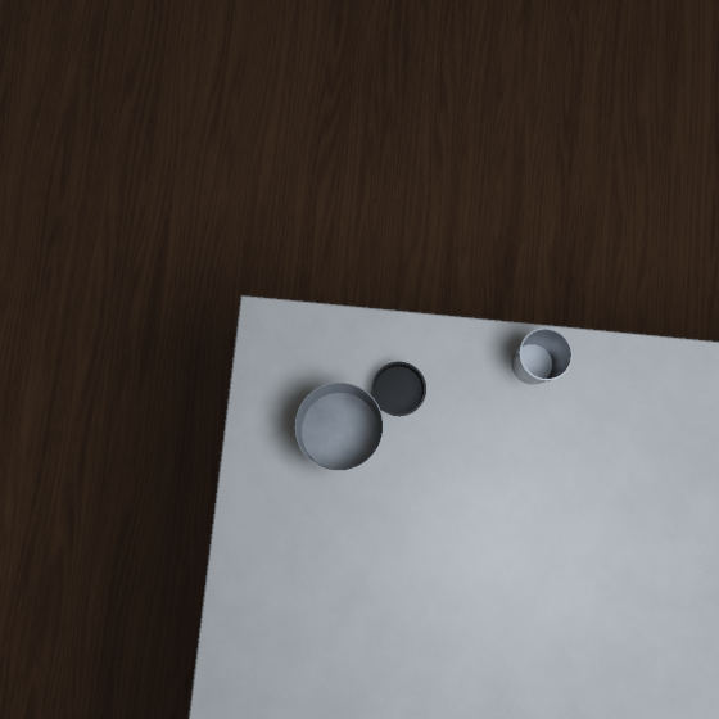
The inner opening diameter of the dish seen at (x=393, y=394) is 6.5 centimeters.
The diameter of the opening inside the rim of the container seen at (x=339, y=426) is 10.6 centimeters.
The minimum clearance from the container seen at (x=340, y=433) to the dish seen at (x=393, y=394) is 0.6 centimeters.
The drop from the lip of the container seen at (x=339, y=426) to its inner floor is 7.6 centimeters.
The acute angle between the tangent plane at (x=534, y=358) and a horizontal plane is 0°.
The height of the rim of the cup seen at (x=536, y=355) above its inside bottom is 7.7 centimeters.
